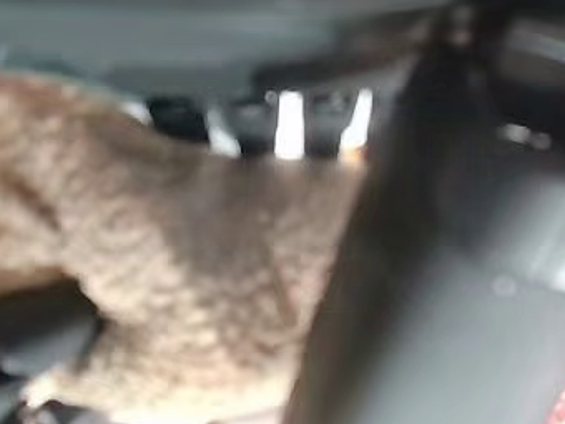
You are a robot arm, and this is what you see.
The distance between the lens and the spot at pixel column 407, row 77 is 0.07 m.
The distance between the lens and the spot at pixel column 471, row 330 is 0.06 m.
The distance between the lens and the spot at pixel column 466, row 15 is 0.06 m.
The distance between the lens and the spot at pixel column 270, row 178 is 0.14 m.
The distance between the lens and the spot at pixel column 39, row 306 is 0.13 m.
